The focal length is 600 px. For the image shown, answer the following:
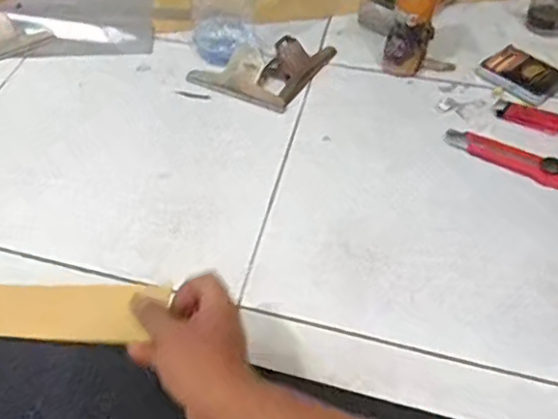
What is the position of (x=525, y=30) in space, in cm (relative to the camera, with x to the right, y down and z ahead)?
(33.9, -24.8, 88.2)

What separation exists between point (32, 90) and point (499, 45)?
64.4cm

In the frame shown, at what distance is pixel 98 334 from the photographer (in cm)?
49.9

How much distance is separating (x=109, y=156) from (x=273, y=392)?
41.4 centimetres

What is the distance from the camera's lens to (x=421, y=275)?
2.066 ft

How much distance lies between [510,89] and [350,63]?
20.3 cm

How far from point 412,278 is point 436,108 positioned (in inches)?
9.79

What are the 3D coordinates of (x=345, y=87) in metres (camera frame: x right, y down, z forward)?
(0.084, -0.156, 0.789)

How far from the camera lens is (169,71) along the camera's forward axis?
31.79 inches

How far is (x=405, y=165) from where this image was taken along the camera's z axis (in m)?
0.712

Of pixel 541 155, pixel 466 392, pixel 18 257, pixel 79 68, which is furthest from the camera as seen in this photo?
pixel 79 68

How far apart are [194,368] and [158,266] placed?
22.6 centimetres

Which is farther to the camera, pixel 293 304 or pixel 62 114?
pixel 62 114

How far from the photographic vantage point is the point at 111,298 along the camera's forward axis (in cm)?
52.1

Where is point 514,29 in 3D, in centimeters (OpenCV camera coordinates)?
(32.7, -25.1, 88.5)

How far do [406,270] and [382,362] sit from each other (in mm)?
116

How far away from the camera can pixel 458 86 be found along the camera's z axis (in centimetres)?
80.3

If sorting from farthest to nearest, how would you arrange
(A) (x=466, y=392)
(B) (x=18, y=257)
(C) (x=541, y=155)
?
(C) (x=541, y=155), (B) (x=18, y=257), (A) (x=466, y=392)

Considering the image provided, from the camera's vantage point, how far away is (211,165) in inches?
27.35

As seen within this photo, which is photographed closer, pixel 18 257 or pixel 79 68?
pixel 18 257

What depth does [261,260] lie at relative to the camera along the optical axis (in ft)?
2.019

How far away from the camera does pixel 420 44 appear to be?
0.782 metres

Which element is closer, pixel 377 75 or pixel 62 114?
pixel 62 114
